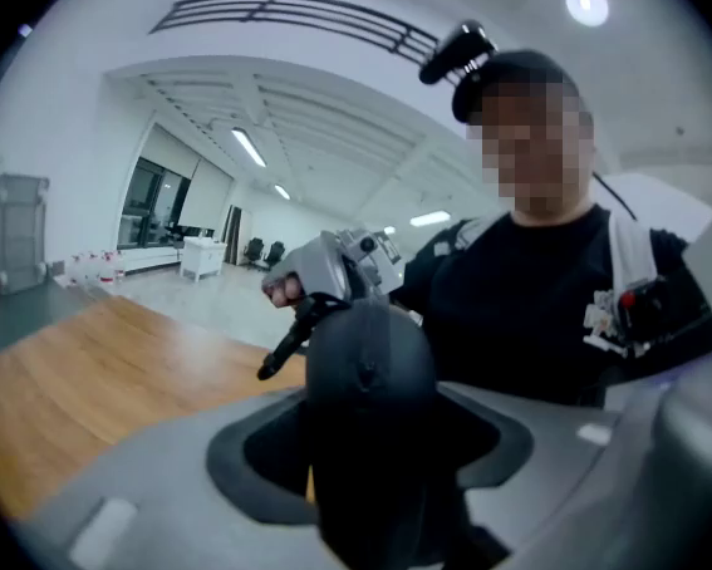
> Now find how far the surface at <322, 121> is from the surface at <325, 132>.
The actual distance between the surface at <325, 132> and the surface at <322, 121> is close to 0.19 meters.
> Now find how far the surface at <246, 255> is from the surface at <343, 128>.
The actual distance between the surface at <343, 128> and the surface at <246, 255> is close to 4.01 meters.
> Now find how far the surface at <220, 345> is from the surface at <332, 172>.
The actual distance between the surface at <332, 172> and the surface at <220, 345> is close to 3.03 meters.
> I'm trying to tell which is farther from the camera, the surface at <332, 172> or the surface at <325, 132>.
Of the surface at <332, 172> and the surface at <325, 132>, the more distant from the viewpoint is the surface at <332, 172>.
> checking depth order, the surface at <328, 357> or the surface at <343, 128> nearer the camera?
Of the surface at <328, 357> and the surface at <343, 128>, the shallower in depth is the surface at <328, 357>.
